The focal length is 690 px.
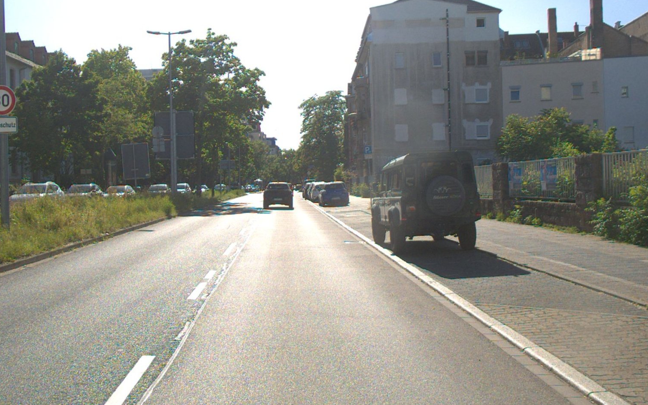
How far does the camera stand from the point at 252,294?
9.48 meters

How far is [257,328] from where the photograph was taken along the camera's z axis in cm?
720

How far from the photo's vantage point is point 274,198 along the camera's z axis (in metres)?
40.2

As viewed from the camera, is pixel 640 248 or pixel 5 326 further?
pixel 640 248

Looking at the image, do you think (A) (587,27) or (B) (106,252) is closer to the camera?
(B) (106,252)

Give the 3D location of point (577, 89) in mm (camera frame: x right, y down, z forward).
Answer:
(26084, -11144, 72040)

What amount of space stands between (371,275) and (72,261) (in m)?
6.08

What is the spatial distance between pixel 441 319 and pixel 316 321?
142 centimetres

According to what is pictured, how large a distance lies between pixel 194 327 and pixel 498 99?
69.9m

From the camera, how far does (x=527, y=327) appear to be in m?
7.26

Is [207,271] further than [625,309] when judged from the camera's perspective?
Yes

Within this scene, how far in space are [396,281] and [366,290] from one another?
1.15 meters

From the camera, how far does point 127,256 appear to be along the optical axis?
14.2 meters

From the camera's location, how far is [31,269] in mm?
12195

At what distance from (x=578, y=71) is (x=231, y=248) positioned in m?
64.0

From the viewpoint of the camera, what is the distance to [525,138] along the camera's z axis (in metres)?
46.7

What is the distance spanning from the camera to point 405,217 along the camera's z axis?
14.1m

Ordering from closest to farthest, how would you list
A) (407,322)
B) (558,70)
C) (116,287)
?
(407,322)
(116,287)
(558,70)

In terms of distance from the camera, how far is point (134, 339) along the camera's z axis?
263 inches

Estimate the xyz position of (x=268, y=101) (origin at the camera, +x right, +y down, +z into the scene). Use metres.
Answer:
(-3.89, -6.75, 48.01)

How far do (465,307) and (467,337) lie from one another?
1.77 m

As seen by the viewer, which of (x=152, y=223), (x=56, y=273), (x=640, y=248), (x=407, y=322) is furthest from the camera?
(x=152, y=223)

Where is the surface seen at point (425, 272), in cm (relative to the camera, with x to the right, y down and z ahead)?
(171, 112, 1182)
